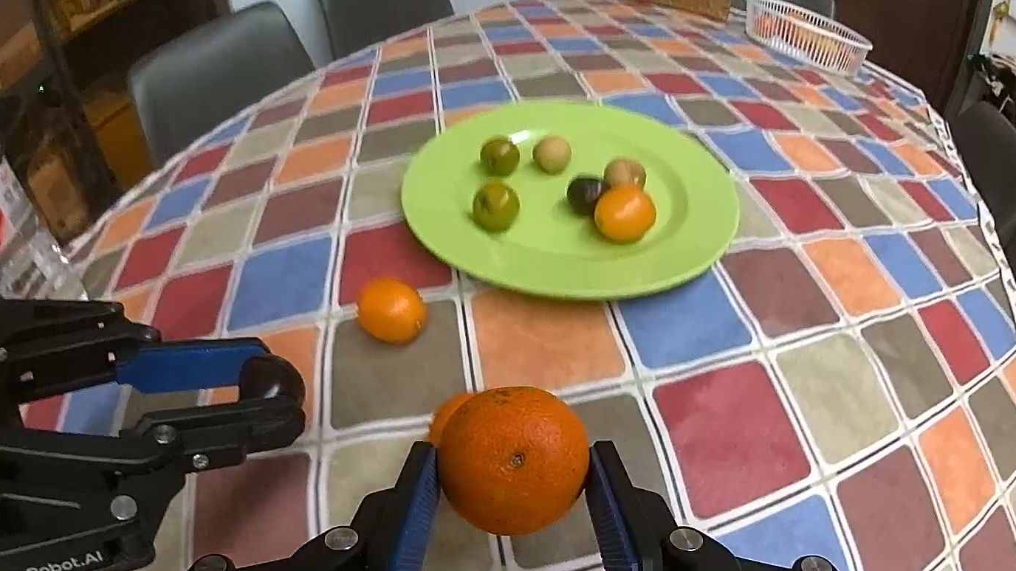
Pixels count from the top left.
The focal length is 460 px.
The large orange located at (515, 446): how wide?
That'd be about 1.5 in.
